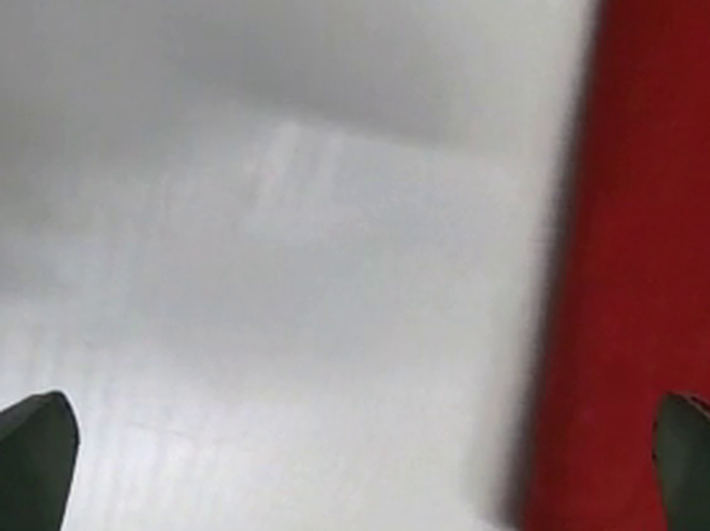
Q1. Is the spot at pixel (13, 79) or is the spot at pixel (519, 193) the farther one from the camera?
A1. Between the spot at pixel (13, 79) and the spot at pixel (519, 193), the greater distance from the camera belongs to the spot at pixel (519, 193).

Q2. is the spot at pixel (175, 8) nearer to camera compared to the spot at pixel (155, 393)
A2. yep

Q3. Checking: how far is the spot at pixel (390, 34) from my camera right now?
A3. In camera coordinates, the spot at pixel (390, 34) has a depth of 15.8 centimetres.

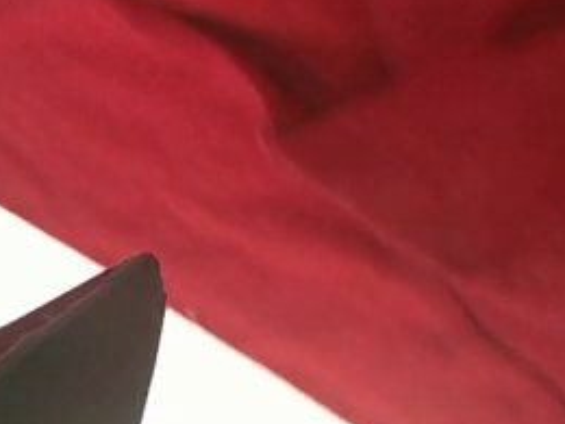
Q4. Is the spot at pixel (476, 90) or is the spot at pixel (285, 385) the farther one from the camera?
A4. Between the spot at pixel (476, 90) and the spot at pixel (285, 385), the greater distance from the camera belongs to the spot at pixel (285, 385).

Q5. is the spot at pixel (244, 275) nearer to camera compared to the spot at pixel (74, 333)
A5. nope

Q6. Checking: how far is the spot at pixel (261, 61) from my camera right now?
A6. In camera coordinates, the spot at pixel (261, 61) has a depth of 20.7 centimetres.

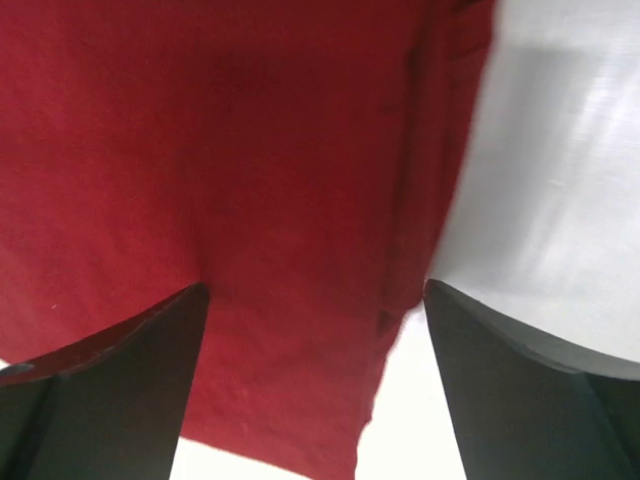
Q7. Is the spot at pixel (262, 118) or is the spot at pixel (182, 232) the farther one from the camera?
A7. Between the spot at pixel (262, 118) and the spot at pixel (182, 232), the greater distance from the camera belongs to the spot at pixel (182, 232).

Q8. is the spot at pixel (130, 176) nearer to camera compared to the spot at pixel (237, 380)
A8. yep

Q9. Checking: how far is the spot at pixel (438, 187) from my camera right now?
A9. In camera coordinates, the spot at pixel (438, 187) has a depth of 12.4 centimetres.

